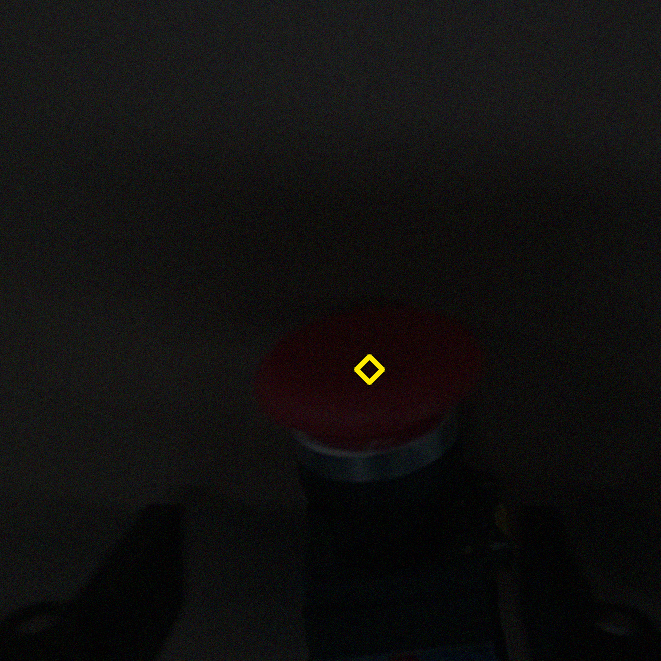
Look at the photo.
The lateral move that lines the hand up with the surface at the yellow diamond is 0.5 cm right.
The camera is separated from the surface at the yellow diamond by 13.1 cm.
